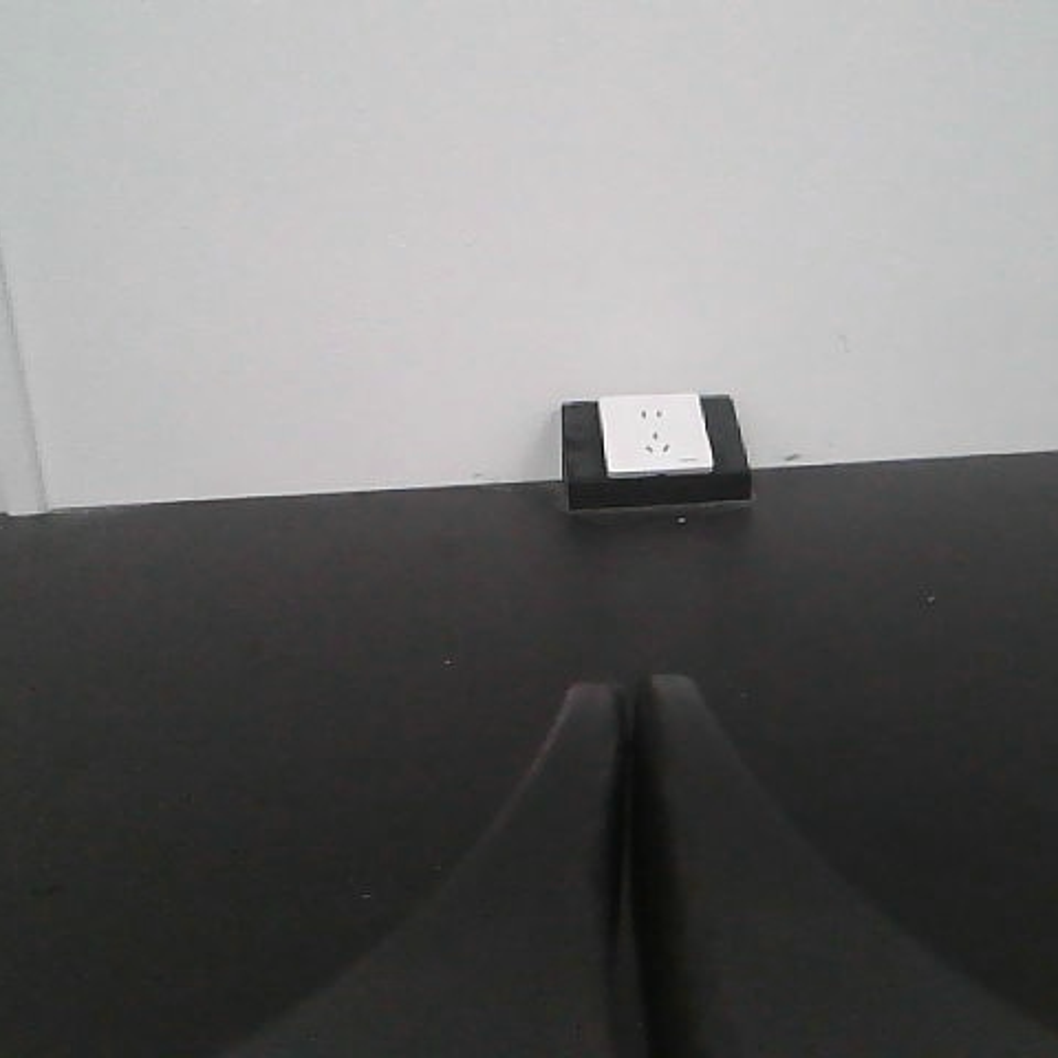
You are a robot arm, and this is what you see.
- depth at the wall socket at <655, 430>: 88 cm.
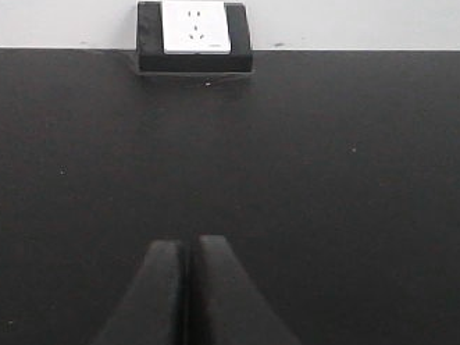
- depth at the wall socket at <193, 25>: 89 cm.
